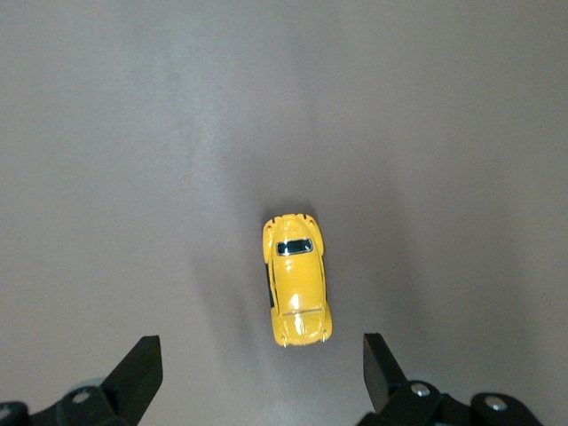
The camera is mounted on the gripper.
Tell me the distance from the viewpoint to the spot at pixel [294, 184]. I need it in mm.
281 mm

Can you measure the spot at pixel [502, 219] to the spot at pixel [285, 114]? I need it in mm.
209 mm

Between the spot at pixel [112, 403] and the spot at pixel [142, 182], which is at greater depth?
The spot at pixel [142, 182]

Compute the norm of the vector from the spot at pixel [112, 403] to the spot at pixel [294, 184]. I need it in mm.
202 mm

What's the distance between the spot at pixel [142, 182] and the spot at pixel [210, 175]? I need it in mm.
54 mm

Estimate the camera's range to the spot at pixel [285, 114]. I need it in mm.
273 mm

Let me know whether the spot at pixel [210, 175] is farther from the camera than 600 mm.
No

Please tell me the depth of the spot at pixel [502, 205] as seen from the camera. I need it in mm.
296 mm

